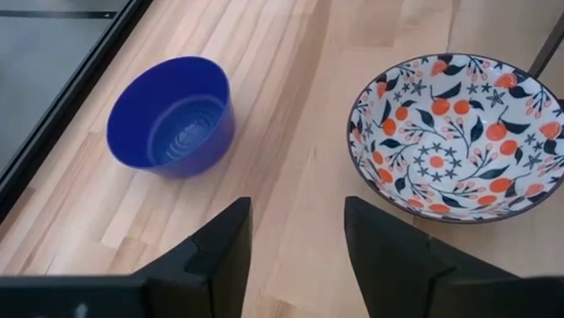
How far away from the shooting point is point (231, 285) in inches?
2.97

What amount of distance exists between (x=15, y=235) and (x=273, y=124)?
28.1 centimetres

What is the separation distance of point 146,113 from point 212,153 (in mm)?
98

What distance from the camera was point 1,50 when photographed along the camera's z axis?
232.3cm

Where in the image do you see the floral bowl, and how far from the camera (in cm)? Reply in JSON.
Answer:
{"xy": [459, 135], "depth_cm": 24.0}

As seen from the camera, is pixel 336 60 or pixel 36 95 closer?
pixel 336 60

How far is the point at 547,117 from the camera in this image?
0.631ft

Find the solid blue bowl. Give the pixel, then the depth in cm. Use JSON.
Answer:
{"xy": [170, 116], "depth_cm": 33.4}

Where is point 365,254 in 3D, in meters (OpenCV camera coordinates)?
(0.022, 0.026, 0.088)

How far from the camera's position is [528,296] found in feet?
0.131

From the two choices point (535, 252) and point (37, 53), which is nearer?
point (535, 252)

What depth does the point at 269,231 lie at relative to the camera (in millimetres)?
253

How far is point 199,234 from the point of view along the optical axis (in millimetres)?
77

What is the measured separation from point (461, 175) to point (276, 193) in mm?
135

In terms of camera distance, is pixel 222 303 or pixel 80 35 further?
pixel 80 35

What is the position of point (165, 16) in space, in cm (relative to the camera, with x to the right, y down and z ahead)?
(-15.7, -19.3, 43.1)

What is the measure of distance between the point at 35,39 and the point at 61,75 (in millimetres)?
605

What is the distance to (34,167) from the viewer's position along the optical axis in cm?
34.8

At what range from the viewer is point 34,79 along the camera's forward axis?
203.1cm
